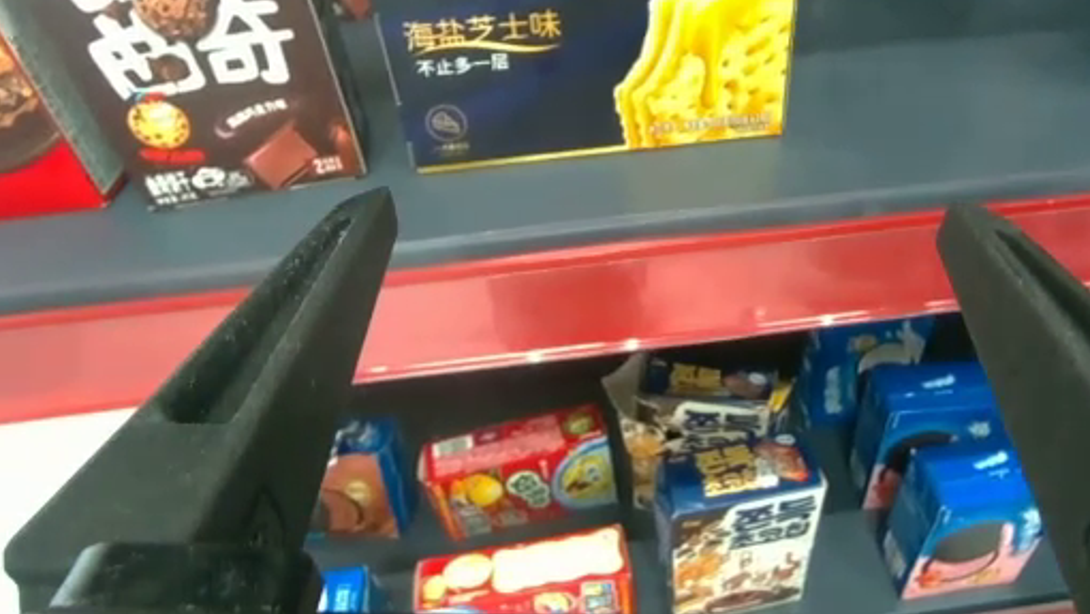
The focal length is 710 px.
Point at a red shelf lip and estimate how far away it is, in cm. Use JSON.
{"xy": [603, 300], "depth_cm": 26.4}
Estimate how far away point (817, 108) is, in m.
0.333
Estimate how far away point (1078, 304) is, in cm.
9.6
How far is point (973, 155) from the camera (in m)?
0.295
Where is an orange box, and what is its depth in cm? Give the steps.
Position in the image: (509, 476)
Edge pixels: (427, 494), (608, 450)
Size in pixels = sqrt((608 - 427)**2 + (494 - 450)**2) = 186 px
Real size ~ 14.4 cm
Distance from the camera = focal length * real size / size in pixels = 710 * 14.4 / 186 = 55.0 cm
